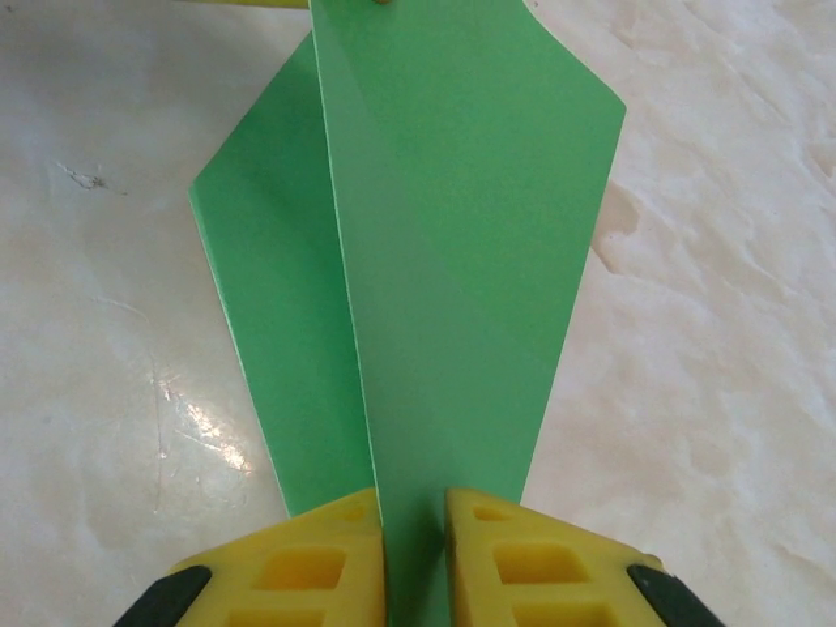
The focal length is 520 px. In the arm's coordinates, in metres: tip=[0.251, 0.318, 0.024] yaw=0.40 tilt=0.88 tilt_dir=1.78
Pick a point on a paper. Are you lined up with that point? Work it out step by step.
Paper: pixel (459, 261)
Where the gripper would land, going straight down: (421, 513)
Offset right in the picture ≈ 0.012 m
Offset up in the picture ≈ 0.060 m
Picture right, in the arm's axes = (cos(yaw), sin(yaw)) = (cos(0.40), sin(0.40)) = (0.921, 0.389)
Picture up, in the arm's axes = (-sin(yaw), cos(yaw)) = (-0.389, 0.921)
Move = offset right × picture right + offset up × picture up = 0.012 × (0.921, 0.389) + 0.060 × (-0.389, 0.921) = (-0.012, 0.060) m
New position = tip + move = (0.251, 0.318) + (-0.012, 0.060) = (0.239, 0.378) m
Length of the move = √((-0.012)² + 0.060²) = 0.061 m
Lined up (within 0.02 m)? 0.061 ≥ 0.02, so no
